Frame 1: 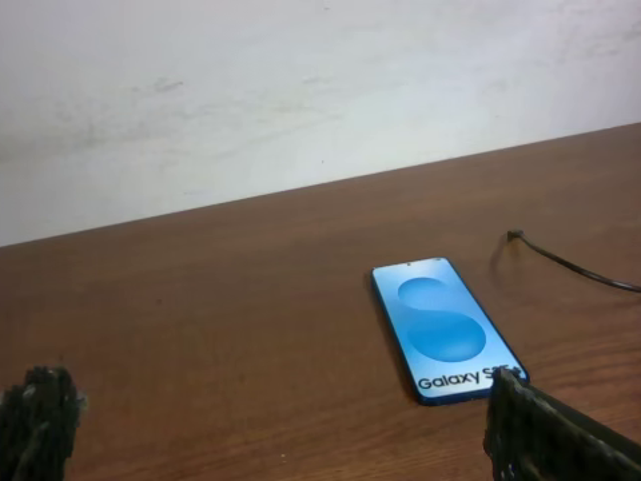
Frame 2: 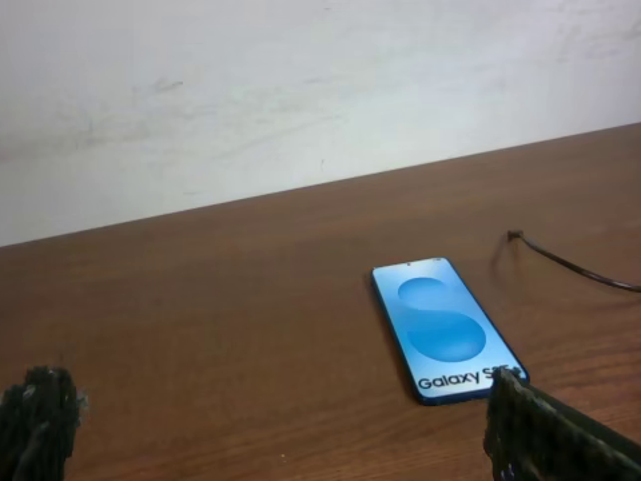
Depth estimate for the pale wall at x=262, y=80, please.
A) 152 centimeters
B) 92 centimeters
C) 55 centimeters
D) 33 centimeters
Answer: C
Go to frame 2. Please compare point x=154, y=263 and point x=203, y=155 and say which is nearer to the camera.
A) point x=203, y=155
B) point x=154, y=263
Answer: B
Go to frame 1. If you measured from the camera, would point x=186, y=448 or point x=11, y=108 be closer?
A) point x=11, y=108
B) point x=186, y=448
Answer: B
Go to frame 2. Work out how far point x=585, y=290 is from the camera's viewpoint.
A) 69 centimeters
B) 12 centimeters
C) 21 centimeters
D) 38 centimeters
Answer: D
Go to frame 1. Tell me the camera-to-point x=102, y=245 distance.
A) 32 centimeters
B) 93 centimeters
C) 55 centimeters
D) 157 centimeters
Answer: C
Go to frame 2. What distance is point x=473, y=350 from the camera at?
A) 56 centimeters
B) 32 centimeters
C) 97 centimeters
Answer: B
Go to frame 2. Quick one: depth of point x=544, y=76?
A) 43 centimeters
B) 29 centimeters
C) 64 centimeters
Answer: C
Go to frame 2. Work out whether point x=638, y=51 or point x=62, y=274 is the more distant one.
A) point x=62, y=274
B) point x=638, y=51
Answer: B
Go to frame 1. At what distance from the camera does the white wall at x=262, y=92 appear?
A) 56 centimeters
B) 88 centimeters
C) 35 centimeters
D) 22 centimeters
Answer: A
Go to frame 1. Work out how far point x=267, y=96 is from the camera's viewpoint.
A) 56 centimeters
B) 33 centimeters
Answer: A
